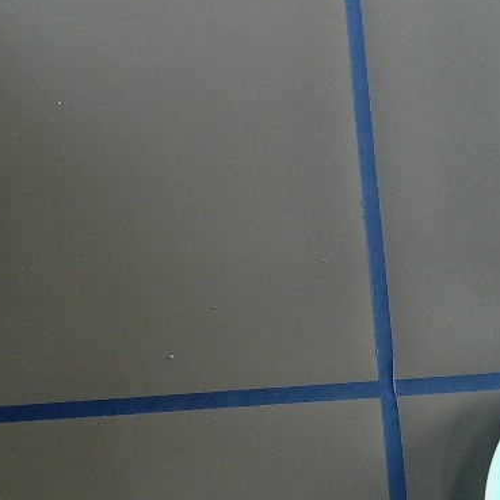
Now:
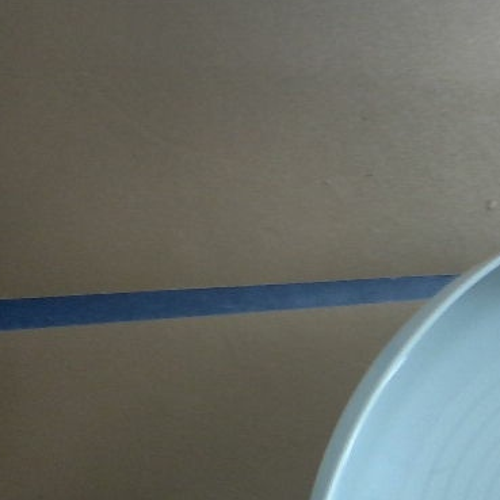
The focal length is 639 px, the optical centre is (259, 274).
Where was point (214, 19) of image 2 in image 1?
out of view
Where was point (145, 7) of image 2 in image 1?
[480, 218]
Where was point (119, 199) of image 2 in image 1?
[475, 322]
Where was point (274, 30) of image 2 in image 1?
out of view
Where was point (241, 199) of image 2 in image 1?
out of view
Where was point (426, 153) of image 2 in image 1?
out of view
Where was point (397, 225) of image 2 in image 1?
out of view
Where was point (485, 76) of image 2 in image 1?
out of view
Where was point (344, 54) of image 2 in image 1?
out of view
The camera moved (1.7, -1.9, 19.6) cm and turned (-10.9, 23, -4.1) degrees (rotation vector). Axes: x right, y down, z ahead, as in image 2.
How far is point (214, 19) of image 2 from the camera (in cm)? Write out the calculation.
Match in image 1: out of view, so can't triangulate
Depth ≈ 22.4 cm
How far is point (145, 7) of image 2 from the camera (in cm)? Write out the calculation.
Match in image 1: (480, 218)
Lens distortion: small
Without the rotation = (480, 218) rotated by (10.9, -23, 4.1) degrees = (225, 104)
Parallax in y = 104 − 7 = 97 px
Pixels from centre = 104 − 274 = -170 px
Depth = (focal length × move down − pixels from centre × move ahead) ÷ parallax = (639 × (-1.9) − (-170) × 19.6) ÷ 97 = (-1214.1 − (-3332)) ÷ 97 = 2117.9 ÷ 97 = 21.8 cm
